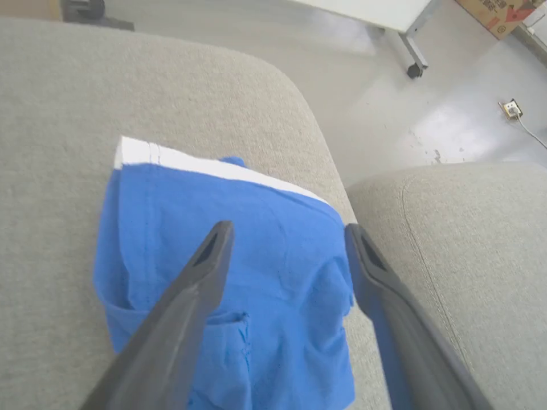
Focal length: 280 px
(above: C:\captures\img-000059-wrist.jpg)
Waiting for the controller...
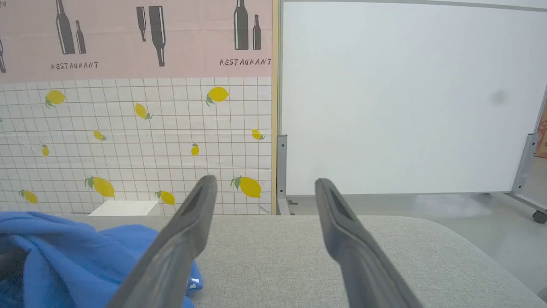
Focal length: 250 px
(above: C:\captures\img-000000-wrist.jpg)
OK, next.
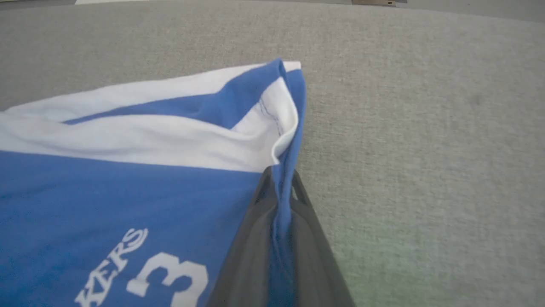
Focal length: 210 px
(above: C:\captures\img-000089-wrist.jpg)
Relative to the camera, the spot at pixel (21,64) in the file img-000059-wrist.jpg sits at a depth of 20 cm.
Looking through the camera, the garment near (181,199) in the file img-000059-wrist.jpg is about 16 cm away.
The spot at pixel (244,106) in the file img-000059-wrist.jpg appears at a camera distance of 27 cm.
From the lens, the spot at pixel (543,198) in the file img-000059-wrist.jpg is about 47 cm away.
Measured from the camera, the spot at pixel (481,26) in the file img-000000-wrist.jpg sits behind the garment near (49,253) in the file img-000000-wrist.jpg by 83 cm.
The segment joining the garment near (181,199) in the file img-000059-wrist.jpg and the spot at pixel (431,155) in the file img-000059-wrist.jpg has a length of 103 cm.
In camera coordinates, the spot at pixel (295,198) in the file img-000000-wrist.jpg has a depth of 116 cm.
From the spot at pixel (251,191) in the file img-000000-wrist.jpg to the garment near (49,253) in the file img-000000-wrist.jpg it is 82 cm.
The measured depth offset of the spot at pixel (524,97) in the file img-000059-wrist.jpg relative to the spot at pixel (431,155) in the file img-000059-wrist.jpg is 60 cm.
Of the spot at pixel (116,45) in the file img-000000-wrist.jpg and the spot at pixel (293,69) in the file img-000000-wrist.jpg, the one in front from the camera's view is the spot at pixel (116,45) in the file img-000000-wrist.jpg.
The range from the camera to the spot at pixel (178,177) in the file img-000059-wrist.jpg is 16 cm.
